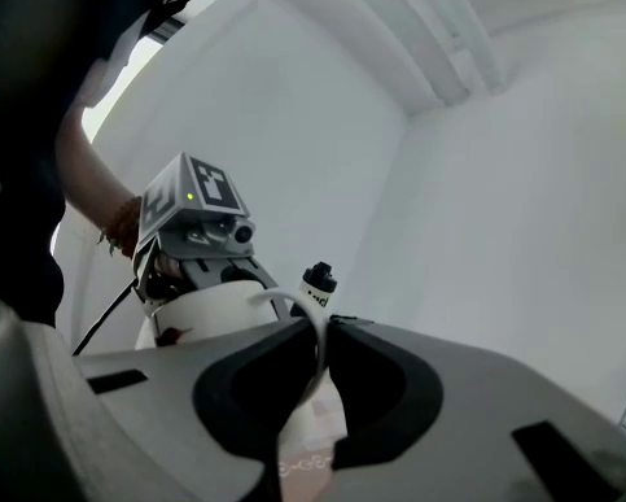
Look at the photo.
Prompt: In this picture, how far from the camera is the surface at (258, 278)? Reply in plain English.
Response: Relative to the camera, the surface at (258, 278) sits at a depth of 187 mm.

Prompt: Compute the depth of the surface at (338, 139) in camera coordinates. Reply in plain English.
Response: The camera is separated from the surface at (338, 139) by 702 mm.

Prompt: What distance separates the surface at (215, 129) from the surface at (440, 225)? Reply in plain English.
Response: The surface at (215, 129) and the surface at (440, 225) are 815 mm apart.

Prompt: Not the pixel distance, the real one: how far is the surface at (401, 282) from the surface at (258, 278)? Reply in plain English.
Response: The vector from the surface at (401, 282) to the surface at (258, 278) has a length of 589 mm.

Prompt: How far from the camera would you say the surface at (401, 282) is? Reply in plain English.
Response: Looking through the camera, the surface at (401, 282) is about 647 mm away.

Prompt: Please compute the straight-line distance between the surface at (390, 234) and the surface at (281, 186). Reply in plain English.
Response: The distance separating the surface at (390, 234) and the surface at (281, 186) is roughly 466 mm.

Prompt: Is the surface at (390, 234) or is the surface at (440, 225) the farther one from the camera? Reply in plain English.
Response: Given the surface at (390, 234) and the surface at (440, 225), the farther one from the lens is the surface at (390, 234).

Prompt: Would you say the surface at (215, 129) sits under 200 mm away from the camera? Reply YES or NO.
Response: NO

